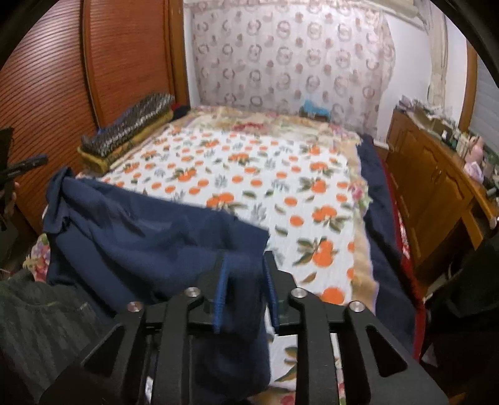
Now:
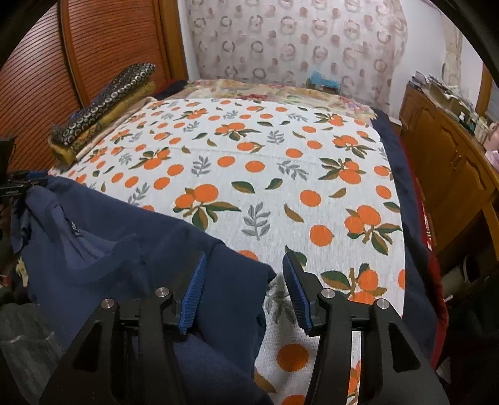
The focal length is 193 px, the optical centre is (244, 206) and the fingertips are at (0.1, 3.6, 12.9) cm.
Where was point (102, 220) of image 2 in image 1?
[154, 211]
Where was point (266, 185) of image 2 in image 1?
[264, 194]
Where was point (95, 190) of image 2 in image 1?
[138, 193]
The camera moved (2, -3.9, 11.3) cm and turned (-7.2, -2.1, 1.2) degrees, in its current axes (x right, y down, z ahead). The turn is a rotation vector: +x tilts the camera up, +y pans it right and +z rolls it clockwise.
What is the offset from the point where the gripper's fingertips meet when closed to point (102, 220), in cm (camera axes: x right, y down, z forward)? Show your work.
Same point in image 1: (154, 211)
Lens distortion: too large to triangulate
Estimated depth ≈ 15.7 cm
Right of the camera ≈ -14.5 cm
Down from the camera ≈ 1.4 cm
Offset = (right, down, depth) − fingertips = (-14.5, 1.4, 15.7) − (0.1, 3.6, 12.9) = (-14.6, -2.2, 2.8) cm
Between the fingers? no
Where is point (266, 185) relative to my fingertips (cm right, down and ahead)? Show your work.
Same point in image 1: (264, 194)
Lens distortion: too large to triangulate
Estimated depth ≈ 18.8 cm
Right of the camera = (x − centre x) × depth / focal length = (266 − 244) × 18.8 / 193 = 2.1 cm
Down from the camera = (y − centre y) × depth / focal length = (185 − 206) × 18.8 / 193 = -2.0 cm
Offset = (right, down, depth) − fingertips = (2.1, -2.0, 18.8) − (0.1, 3.6, 12.9) = (2.0, -5.6, 5.9) cm
Between the fingers? no
